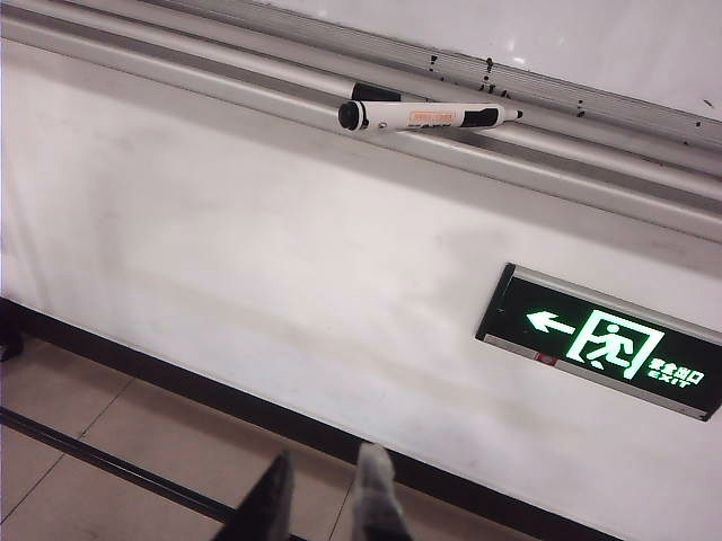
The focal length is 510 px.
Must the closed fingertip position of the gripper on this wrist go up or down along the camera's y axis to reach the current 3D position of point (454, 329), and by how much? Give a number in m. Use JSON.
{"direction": "down", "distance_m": 0.068}

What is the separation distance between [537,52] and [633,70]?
5.9 centimetres

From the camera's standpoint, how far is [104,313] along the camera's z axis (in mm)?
1180

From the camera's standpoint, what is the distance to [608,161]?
334mm

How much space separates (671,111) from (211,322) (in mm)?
941

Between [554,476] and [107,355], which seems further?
[107,355]

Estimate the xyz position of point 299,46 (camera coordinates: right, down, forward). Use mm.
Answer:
(-49, -161, 373)

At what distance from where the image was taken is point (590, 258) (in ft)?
2.388

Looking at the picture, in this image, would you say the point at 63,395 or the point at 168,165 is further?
the point at 63,395

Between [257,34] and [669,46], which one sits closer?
[669,46]

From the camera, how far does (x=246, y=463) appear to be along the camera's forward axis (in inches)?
45.70

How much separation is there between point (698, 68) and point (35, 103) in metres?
0.977

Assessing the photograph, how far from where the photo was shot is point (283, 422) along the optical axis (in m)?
1.200

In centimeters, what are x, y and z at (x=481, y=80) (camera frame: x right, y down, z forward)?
(7.6, -12.6, 34.4)

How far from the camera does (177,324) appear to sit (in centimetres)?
111.8

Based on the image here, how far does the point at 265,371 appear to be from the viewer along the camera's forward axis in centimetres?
111.9

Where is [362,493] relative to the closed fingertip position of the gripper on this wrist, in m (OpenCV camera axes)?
(0.008, 0.000, -0.011)

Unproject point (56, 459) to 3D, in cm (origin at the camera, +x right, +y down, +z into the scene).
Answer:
(-65.6, 40.3, 108.8)

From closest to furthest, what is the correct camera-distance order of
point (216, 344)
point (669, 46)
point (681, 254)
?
point (669, 46)
point (681, 254)
point (216, 344)

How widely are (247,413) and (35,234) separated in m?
0.604

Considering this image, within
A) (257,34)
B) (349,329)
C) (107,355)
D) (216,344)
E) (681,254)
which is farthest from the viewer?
(107,355)

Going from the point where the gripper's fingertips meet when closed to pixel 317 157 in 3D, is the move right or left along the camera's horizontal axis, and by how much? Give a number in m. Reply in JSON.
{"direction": "left", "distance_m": 0.066}

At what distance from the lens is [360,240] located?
0.835 metres

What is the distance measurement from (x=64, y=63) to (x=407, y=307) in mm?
681

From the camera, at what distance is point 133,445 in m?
1.153

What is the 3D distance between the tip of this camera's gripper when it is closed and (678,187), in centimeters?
31.6

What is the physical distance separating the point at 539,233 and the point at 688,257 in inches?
7.47
